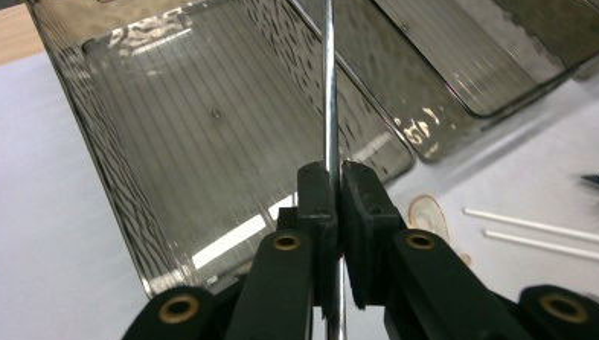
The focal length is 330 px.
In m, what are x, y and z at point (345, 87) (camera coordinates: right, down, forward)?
(0.030, -0.054, 0.215)

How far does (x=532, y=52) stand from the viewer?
0.294 metres

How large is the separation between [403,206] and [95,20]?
304mm

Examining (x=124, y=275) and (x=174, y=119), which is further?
(x=174, y=119)

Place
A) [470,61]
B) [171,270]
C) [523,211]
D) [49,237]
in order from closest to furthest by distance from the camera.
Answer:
[171,270], [49,237], [523,211], [470,61]

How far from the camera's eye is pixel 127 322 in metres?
0.216

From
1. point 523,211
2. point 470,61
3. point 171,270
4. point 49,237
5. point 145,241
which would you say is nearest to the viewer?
point 145,241

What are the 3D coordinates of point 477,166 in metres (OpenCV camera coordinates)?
(0.147, -0.003, 0.269)

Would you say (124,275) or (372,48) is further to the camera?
(372,48)

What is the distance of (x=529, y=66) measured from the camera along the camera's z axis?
303 mm

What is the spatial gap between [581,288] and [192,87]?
33.7 centimetres

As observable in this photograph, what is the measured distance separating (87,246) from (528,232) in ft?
1.061

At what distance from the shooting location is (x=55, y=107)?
0.274 m

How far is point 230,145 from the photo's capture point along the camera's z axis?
264mm

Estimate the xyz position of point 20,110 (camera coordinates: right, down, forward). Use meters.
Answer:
(-0.227, -0.049, 0.271)

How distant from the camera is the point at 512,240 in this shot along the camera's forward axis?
0.246 m

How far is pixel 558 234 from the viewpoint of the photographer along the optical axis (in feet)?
0.819

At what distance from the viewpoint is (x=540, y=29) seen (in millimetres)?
280

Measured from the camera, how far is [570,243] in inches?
9.73

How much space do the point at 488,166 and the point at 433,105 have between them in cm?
8.9

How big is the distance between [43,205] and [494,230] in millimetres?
335

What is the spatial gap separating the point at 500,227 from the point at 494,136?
0.266 feet
